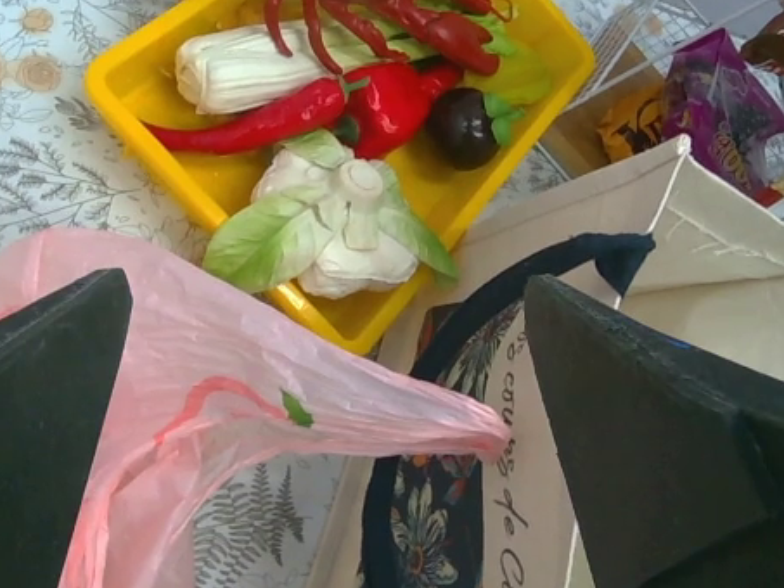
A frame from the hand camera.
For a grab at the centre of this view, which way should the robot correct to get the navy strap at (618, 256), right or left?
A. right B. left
A.
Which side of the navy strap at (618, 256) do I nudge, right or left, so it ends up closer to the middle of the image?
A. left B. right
B.
